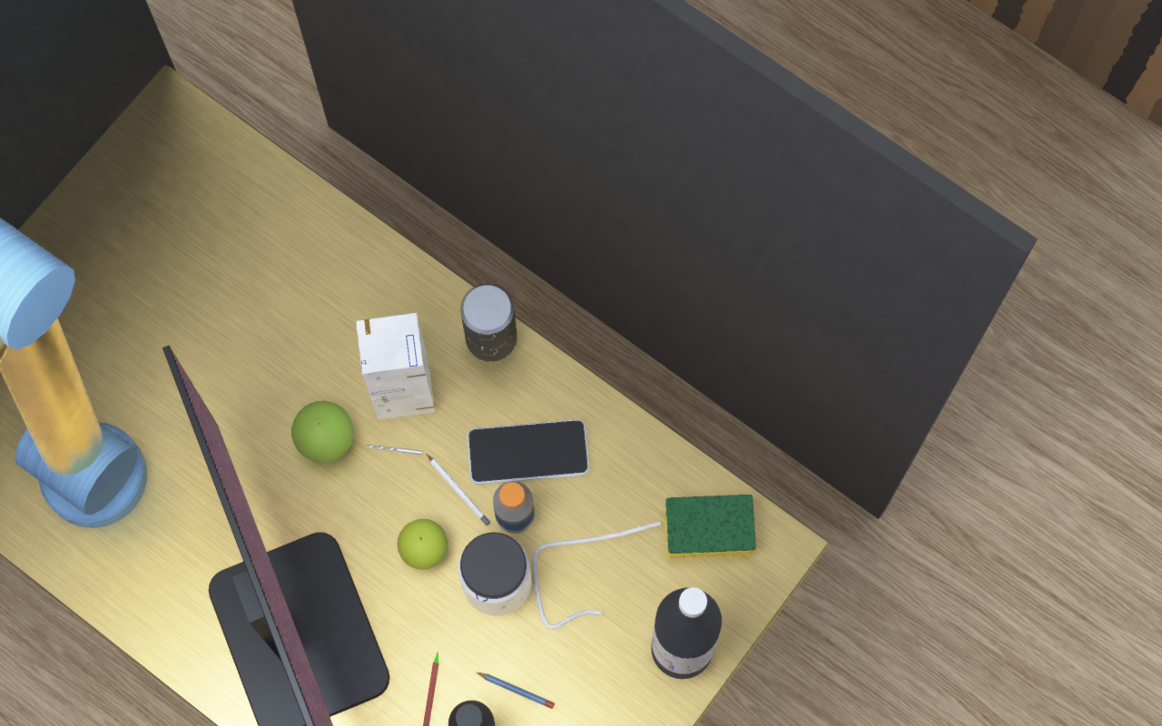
> When you look at this photo, can you tell me which of the two, the sponge at <710, 526> or the surface at <999, 626>, is positioned farther away from the camera that took it?
Probably the surface at <999, 626>.
> When you look at this photo, can you tell me which of the two, the jar at <495, 573> or the surface at <1143, 693>, is positioned farther away from the camera that took it?
Probably the surface at <1143, 693>.
> When you look at this photo, can you tell me which of the two, the box at <395, 366> or the surface at <1098, 107>, is positioned farther away from the camera that took it?
Probably the surface at <1098, 107>.
> Checking: how far is the surface at <243, 694> from my camera right now?
It's about 2.63 m away.
> Who's farther from the camera here, the surface at <428, 518> or the surface at <247, 547>?
The surface at <428, 518> is the more distant one.
> Along the viewing direction, how far away is the surface at <113, 520>?
2.68 m, roughly.
> How much is the distance from the jar at <495, 573> to the box at <395, 366>?
0.27 m
